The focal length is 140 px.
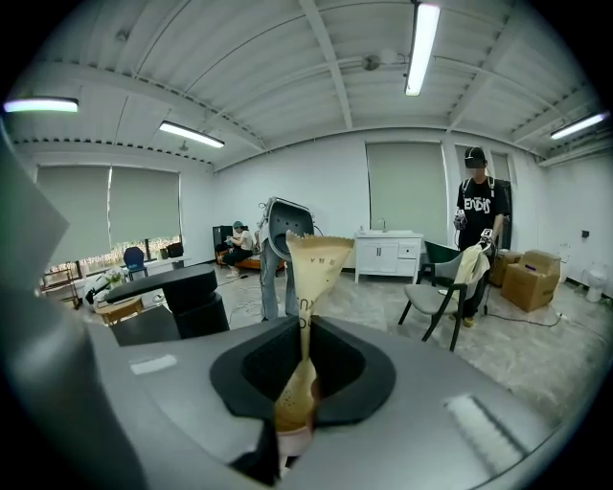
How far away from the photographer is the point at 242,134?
2183 mm

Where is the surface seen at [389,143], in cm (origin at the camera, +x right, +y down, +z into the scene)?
(156.8, -193.6, 216.4)

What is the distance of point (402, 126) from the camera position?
1.817 metres

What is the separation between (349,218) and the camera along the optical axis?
2.620 metres

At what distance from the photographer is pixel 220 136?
88.44 inches

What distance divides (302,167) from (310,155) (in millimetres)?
309

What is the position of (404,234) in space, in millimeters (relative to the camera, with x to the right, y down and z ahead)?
(1444, -155, 1877)

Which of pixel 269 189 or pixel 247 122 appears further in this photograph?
pixel 269 189

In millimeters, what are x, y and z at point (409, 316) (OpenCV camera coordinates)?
(1138, 783, 1300)

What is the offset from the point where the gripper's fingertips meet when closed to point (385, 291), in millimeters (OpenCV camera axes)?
(1151, 612, 1775)

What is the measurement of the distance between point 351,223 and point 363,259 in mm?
788

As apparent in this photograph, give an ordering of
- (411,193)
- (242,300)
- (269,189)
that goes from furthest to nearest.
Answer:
1. (269,189)
2. (411,193)
3. (242,300)

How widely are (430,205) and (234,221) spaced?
4447 millimetres

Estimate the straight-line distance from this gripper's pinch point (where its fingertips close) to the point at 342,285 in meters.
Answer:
2.232

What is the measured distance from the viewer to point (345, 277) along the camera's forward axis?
2503 millimetres

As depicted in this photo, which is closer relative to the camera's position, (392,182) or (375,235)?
(375,235)

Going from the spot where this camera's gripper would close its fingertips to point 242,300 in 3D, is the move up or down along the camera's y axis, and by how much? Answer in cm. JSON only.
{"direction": "down", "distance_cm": 71.0}

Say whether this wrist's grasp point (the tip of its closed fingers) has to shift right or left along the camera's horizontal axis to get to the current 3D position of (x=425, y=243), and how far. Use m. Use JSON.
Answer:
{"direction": "right", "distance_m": 1.941}

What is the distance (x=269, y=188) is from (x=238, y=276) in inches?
79.53

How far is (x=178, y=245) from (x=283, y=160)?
327.2 centimetres

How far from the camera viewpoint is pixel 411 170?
2.138 m

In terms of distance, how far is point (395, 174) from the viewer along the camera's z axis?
225.5cm

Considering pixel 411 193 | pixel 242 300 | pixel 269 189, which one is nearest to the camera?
pixel 242 300

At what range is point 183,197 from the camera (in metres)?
2.915

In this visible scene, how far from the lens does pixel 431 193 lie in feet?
6.843

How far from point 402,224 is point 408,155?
132.0 cm

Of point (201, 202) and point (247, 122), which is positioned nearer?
point (247, 122)
